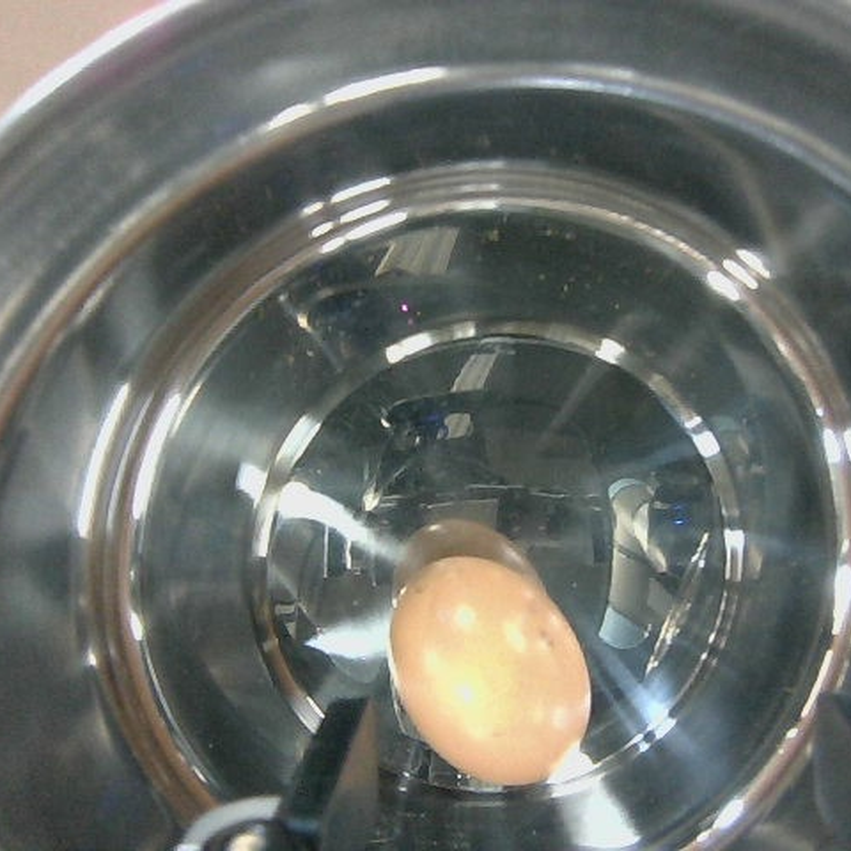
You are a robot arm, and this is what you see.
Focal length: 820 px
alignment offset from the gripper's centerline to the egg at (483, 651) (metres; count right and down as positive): (-0.02, 0.00)
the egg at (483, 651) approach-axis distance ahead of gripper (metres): 0.03
